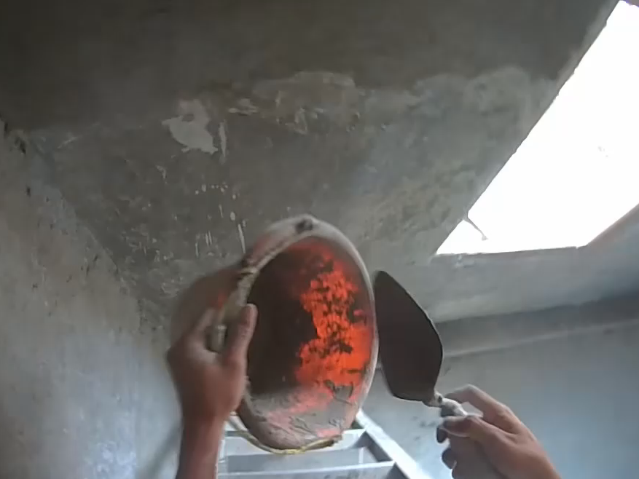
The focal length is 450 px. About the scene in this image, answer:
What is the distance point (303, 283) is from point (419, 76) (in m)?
0.394

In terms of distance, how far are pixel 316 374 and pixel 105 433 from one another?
1.998ft

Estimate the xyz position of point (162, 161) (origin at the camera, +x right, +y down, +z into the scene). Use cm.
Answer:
(-28.8, -15.3, 80.1)

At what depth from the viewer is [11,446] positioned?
48.3cm

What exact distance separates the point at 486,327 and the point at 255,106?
6.549ft

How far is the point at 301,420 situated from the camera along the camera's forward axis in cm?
55.4

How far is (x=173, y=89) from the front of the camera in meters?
0.640

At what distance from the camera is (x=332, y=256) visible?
626 mm

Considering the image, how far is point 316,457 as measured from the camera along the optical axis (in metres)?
2.058

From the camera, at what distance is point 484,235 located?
1.557 meters

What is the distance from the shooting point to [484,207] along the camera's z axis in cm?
158.0

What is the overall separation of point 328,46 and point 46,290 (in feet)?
2.064

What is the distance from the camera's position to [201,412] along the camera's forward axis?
37.7 centimetres

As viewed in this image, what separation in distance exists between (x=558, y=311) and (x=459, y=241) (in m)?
1.321

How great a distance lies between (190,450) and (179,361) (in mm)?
86

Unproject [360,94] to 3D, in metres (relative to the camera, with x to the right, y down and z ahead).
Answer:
(0.074, -0.246, 0.734)

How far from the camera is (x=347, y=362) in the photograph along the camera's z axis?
64.9 cm

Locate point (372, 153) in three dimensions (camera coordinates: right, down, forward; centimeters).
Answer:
(10.8, -17.5, 89.5)
